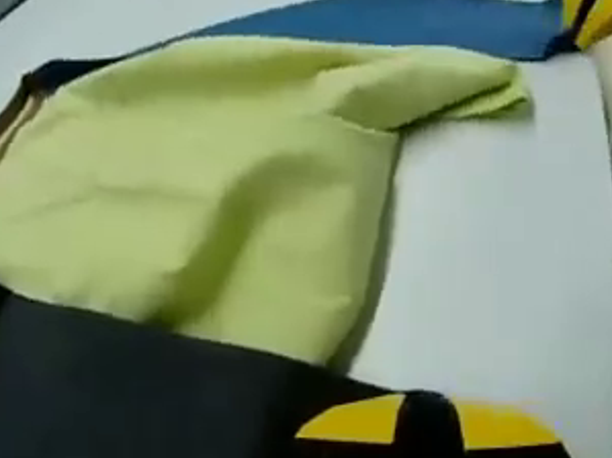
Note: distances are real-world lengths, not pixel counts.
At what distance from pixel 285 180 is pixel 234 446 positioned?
0.09m

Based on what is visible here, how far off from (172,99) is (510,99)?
0.649ft

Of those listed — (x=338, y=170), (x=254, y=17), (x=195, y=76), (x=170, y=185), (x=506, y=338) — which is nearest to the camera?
(x=506, y=338)

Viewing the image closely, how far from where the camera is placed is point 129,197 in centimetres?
20.6

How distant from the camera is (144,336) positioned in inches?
5.77

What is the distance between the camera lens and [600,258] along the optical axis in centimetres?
13.6

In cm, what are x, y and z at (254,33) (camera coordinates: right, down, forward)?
(-4.4, -13.8, 29.4)

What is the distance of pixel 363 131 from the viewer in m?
0.17

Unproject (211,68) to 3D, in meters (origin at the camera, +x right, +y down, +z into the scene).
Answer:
(-0.061, -0.093, 0.247)

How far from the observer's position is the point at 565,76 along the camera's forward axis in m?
0.20

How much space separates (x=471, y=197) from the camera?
167 millimetres

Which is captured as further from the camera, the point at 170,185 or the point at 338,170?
the point at 170,185

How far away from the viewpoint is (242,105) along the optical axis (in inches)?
9.22

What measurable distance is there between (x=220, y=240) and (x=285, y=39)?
5.55 inches

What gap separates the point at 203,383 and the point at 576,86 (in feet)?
0.76

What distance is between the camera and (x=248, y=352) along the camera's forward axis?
5.28 inches

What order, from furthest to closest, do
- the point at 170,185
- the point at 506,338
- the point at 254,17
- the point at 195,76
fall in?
1. the point at 254,17
2. the point at 195,76
3. the point at 170,185
4. the point at 506,338

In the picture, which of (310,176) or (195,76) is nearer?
(310,176)

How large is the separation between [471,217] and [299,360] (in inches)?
3.40

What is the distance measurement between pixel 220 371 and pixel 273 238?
49 mm

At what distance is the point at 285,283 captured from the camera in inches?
5.66

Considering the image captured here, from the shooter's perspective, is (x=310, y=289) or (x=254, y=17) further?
(x=254, y=17)

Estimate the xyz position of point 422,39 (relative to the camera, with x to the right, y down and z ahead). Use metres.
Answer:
(0.068, -0.118, 0.246)
